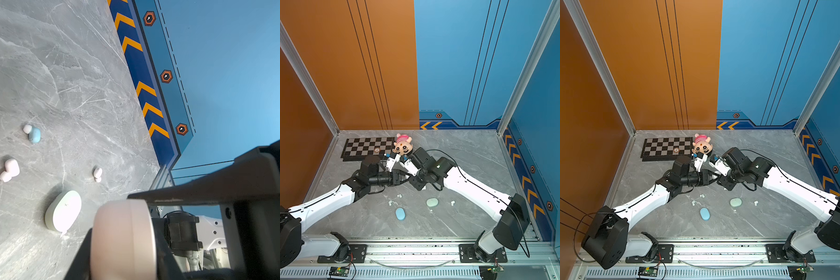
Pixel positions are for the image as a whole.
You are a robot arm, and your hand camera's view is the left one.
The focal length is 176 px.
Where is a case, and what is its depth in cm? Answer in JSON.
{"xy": [124, 244], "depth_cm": 6.9}
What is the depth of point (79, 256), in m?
0.071
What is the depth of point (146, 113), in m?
0.726
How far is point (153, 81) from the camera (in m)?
0.680
